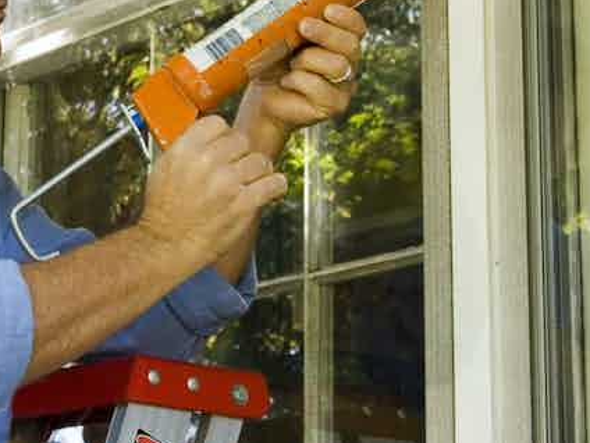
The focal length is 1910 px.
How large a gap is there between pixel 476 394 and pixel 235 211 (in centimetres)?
42

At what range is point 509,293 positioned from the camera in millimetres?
2207

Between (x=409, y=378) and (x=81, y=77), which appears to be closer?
(x=409, y=378)

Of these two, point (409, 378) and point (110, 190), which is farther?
point (110, 190)

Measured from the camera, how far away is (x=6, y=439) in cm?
210

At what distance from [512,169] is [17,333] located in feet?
2.28

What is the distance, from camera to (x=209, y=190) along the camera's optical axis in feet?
6.37

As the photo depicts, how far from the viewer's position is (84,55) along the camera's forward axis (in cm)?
299

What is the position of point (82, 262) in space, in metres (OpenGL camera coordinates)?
(-0.21, -0.04, -1.90)

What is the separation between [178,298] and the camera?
2.29 meters

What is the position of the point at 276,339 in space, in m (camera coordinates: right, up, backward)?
(-0.03, -0.16, -2.62)

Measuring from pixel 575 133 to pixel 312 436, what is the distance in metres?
0.56

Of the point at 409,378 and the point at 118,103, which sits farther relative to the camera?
the point at 118,103

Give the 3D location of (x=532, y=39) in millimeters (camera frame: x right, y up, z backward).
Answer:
(284, 218, -2305)

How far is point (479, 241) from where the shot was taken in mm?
2228

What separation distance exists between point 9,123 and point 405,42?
2.77ft

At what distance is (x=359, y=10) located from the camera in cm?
257

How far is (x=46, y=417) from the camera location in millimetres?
2183

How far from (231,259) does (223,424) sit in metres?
0.30

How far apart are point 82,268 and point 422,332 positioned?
1.98 feet

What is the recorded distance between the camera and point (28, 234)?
2.40 metres
